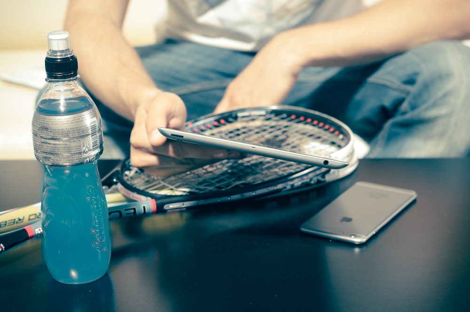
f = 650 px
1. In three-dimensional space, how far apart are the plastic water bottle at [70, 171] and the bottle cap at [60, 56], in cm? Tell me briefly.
Straight-line distance, the plastic water bottle at [70, 171] to the bottle cap at [60, 56]: 11.0 cm.
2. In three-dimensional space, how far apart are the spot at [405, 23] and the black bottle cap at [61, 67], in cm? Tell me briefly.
Straight-line distance, the spot at [405, 23] to the black bottle cap at [61, 67]: 78.2 cm.
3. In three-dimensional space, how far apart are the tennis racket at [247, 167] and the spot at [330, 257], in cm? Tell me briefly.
Straight-line distance, the tennis racket at [247, 167] to the spot at [330, 257]: 22.9 cm.
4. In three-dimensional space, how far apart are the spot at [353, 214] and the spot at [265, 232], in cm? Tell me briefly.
Straight-line distance, the spot at [353, 214] to the spot at [265, 232]: 11.0 cm.
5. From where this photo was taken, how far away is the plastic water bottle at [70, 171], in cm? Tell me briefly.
The estimated depth of the plastic water bottle at [70, 171] from the camera is 60.7 cm.
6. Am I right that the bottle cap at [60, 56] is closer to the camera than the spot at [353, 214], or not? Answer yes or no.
Yes
